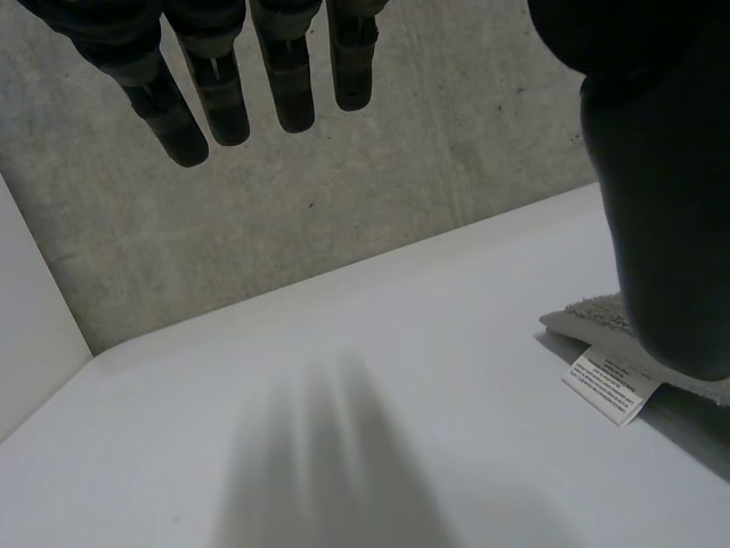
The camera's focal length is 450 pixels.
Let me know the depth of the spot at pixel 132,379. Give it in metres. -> Estimated at 0.481 m.
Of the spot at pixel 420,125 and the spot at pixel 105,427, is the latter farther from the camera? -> no
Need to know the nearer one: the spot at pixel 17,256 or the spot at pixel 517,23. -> That would be the spot at pixel 17,256.
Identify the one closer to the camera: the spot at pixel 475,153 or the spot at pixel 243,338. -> The spot at pixel 243,338 is the nearer one.
